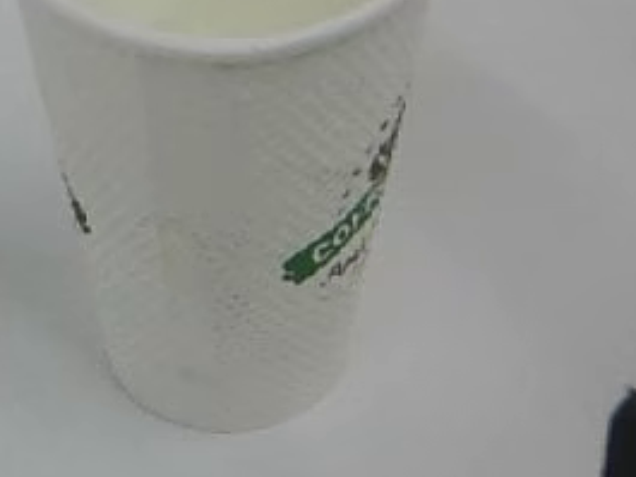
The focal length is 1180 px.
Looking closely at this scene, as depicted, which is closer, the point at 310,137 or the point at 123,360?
the point at 310,137

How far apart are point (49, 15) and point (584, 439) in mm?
151

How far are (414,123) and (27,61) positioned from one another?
11.8 centimetres

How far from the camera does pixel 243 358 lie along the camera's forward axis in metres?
0.236

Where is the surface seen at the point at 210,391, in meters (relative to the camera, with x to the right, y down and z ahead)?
(-0.022, 0.032, 0.246)

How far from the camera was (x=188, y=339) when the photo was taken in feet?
0.758

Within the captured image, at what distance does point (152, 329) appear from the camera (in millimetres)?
234

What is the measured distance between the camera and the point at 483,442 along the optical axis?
0.852ft

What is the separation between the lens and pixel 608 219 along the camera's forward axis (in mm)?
312

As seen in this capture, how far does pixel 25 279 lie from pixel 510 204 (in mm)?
127

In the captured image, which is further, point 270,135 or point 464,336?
point 464,336

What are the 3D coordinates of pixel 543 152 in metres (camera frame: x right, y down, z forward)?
(0.062, -0.024, 0.330)

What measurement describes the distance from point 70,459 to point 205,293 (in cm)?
5.9

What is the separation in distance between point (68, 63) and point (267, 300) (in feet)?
0.209

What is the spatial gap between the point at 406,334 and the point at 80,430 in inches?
3.10

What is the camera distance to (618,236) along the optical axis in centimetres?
30.7

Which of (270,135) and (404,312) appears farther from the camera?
(404,312)

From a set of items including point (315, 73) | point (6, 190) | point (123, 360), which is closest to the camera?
point (315, 73)

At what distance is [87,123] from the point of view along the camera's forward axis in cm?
19.1

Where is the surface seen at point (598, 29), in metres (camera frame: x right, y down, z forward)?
(0.088, -0.066, 0.374)

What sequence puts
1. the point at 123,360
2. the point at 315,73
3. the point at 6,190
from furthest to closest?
1. the point at 6,190
2. the point at 123,360
3. the point at 315,73

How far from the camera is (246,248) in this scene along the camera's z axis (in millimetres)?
207

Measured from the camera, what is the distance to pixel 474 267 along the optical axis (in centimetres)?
29.8
